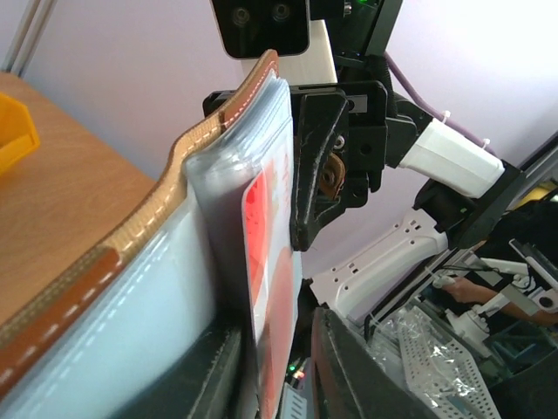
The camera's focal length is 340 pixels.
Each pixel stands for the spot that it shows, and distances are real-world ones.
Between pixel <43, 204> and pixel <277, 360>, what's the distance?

approx. 52.2 centimeters

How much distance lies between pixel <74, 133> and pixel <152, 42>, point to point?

approx. 24.8 centimeters

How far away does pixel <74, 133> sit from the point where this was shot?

approx. 69.6 centimeters

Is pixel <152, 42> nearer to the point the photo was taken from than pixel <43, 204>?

no

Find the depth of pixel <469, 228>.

approx. 42.6 centimeters

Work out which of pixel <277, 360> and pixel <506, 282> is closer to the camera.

pixel <277, 360>

